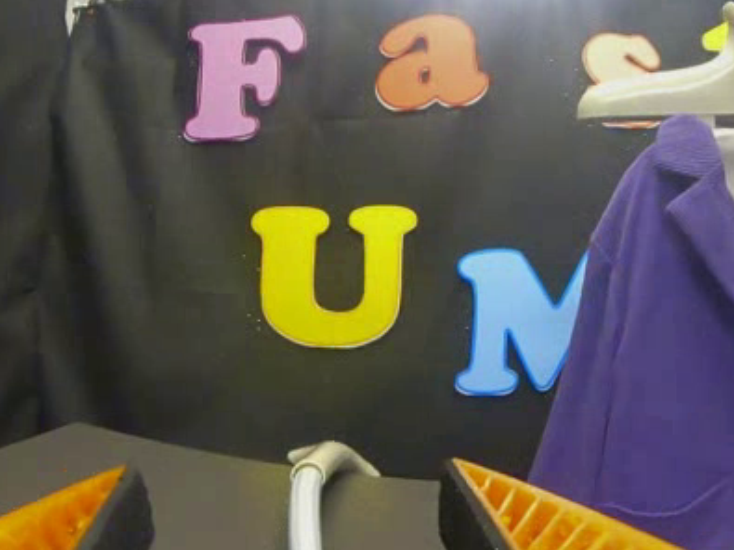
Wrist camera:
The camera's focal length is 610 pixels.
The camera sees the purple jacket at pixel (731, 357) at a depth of 47 cm.
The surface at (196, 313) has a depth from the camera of 113 cm.
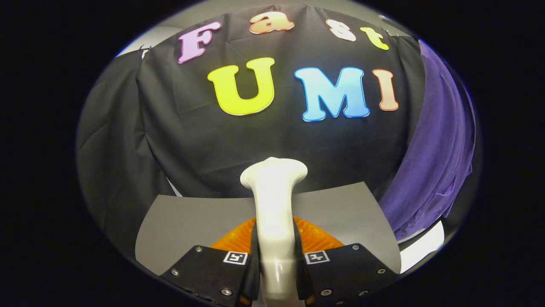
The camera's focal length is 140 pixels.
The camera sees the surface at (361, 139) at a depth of 64 cm.
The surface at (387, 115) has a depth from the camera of 56 cm.
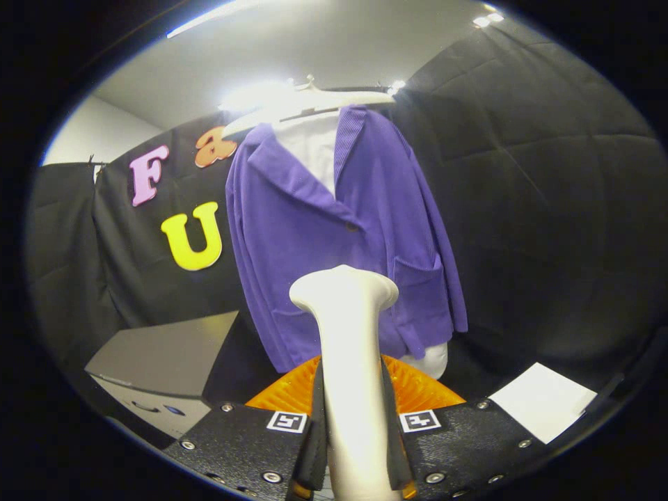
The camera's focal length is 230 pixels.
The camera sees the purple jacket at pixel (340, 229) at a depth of 39 cm.
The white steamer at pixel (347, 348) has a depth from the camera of 12 cm.
